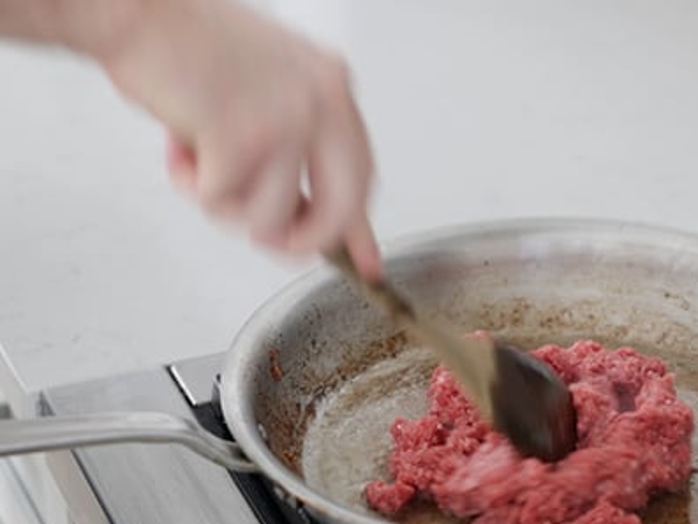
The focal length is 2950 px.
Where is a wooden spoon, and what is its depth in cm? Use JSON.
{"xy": [487, 373], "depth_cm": 132.1}
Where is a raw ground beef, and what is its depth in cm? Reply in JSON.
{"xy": [566, 486], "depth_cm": 132.6}
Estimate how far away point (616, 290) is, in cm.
151.1
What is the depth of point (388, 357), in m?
1.49
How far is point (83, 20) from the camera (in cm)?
114.7
